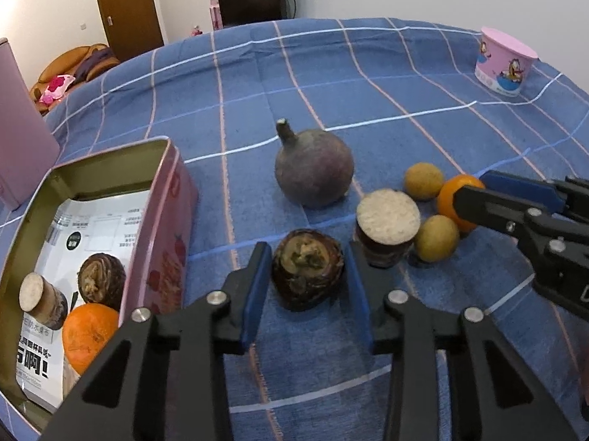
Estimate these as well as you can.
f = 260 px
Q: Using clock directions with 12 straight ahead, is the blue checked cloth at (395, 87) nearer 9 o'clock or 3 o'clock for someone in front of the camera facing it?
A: 9 o'clock
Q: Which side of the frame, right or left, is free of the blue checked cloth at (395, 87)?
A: left
